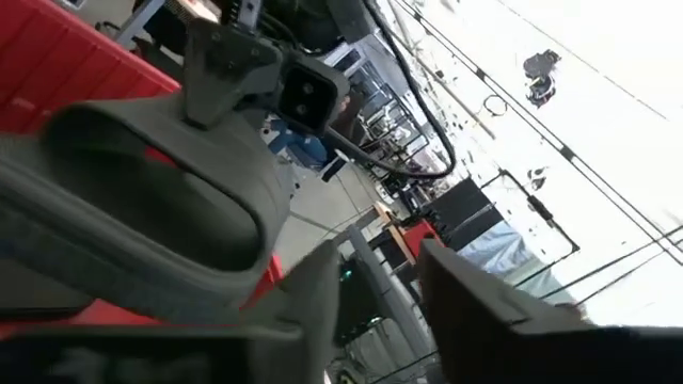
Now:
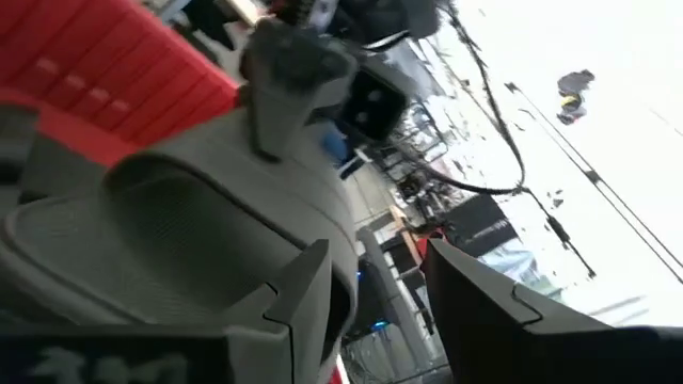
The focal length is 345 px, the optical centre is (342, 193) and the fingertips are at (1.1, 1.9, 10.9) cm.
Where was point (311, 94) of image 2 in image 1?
[240, 80]
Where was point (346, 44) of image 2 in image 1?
[278, 42]
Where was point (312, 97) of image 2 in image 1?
[241, 82]
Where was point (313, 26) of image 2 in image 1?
[243, 24]
